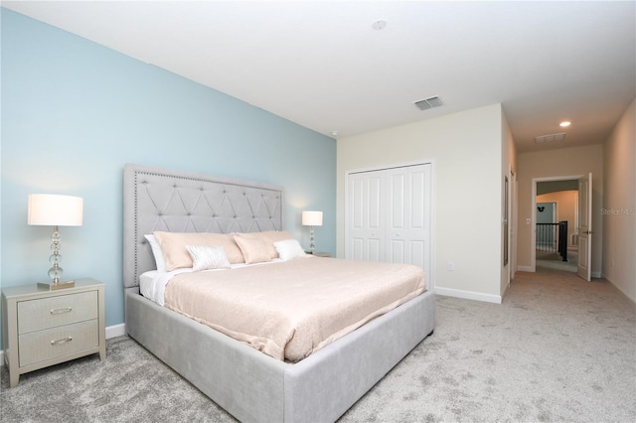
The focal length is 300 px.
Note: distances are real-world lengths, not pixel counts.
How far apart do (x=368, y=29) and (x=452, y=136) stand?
2375 mm

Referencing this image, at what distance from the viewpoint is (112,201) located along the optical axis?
8.55ft

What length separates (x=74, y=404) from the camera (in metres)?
1.66

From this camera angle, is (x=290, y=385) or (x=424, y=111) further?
(x=424, y=111)

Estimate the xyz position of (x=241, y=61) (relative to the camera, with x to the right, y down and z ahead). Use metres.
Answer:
(-0.72, -1.42, 2.78)

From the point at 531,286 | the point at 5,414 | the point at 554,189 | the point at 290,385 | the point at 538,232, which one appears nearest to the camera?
the point at 290,385

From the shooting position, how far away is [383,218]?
4.80 metres

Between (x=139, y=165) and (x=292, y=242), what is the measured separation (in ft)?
5.78

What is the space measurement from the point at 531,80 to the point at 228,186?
3.45 m

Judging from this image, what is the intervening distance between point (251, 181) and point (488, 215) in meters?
3.07

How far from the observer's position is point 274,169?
413cm

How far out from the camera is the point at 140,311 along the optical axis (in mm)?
2354

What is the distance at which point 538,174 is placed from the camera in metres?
6.28

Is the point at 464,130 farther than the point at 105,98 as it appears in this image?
Yes

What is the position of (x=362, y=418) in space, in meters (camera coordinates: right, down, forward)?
(0.23, 1.09, 1.55)

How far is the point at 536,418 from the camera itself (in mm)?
1552

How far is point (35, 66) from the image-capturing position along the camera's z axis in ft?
7.32

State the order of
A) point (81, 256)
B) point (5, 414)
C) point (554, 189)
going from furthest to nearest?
1. point (554, 189)
2. point (81, 256)
3. point (5, 414)

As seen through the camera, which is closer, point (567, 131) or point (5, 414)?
point (5, 414)

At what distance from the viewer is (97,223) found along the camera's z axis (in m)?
2.52

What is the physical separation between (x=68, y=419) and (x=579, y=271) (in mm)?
7426

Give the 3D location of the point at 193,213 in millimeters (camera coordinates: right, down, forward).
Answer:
(-1290, 26, 3053)

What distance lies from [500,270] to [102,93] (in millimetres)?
4643
